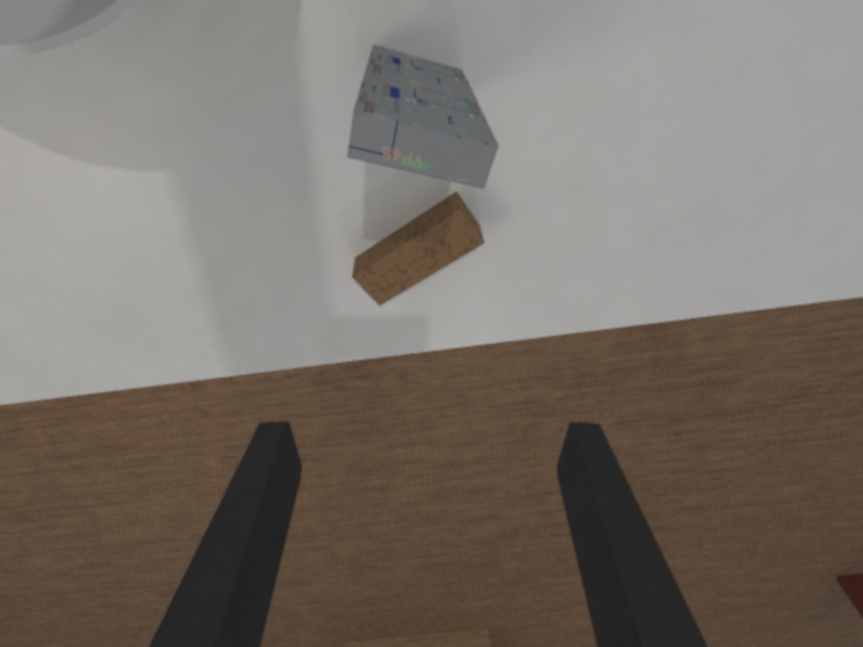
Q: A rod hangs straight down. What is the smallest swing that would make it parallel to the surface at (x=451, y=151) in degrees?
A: 90°
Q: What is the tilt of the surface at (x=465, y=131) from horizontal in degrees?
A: 89°
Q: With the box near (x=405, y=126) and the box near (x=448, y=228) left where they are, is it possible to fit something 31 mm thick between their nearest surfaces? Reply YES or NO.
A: YES
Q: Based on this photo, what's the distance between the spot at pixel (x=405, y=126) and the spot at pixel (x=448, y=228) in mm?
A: 135 mm
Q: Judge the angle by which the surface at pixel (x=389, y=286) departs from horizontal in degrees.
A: 0°
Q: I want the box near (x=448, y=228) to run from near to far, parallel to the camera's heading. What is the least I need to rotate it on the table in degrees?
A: 59°
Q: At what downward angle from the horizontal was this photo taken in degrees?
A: 51°
